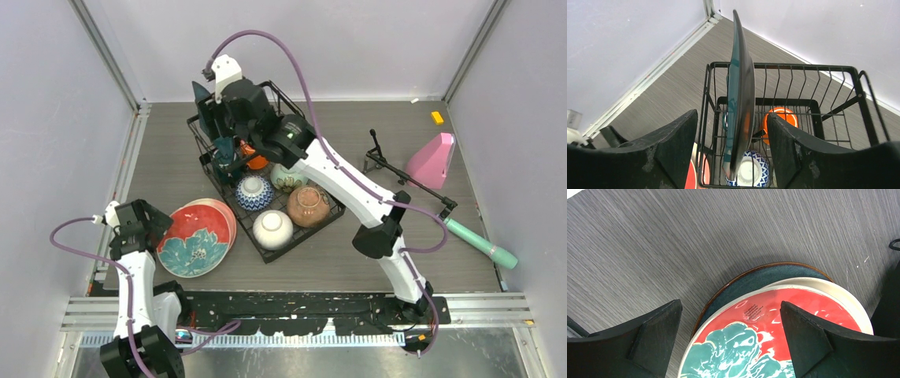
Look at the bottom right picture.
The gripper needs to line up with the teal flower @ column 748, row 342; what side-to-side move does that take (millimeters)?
19 millimeters right
